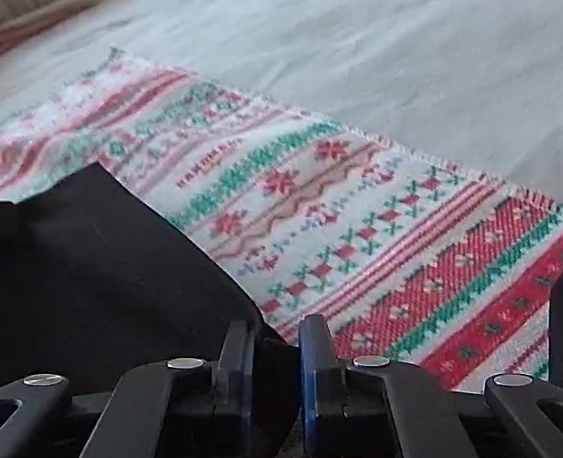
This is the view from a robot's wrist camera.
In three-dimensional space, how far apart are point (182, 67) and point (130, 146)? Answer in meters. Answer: 0.119 m
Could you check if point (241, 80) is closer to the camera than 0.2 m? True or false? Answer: false
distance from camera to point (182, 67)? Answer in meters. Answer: 0.447 m
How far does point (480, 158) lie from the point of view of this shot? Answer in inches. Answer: 9.4 in
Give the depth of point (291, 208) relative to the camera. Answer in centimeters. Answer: 25.4 cm
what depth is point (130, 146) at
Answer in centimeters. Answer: 35.0 cm
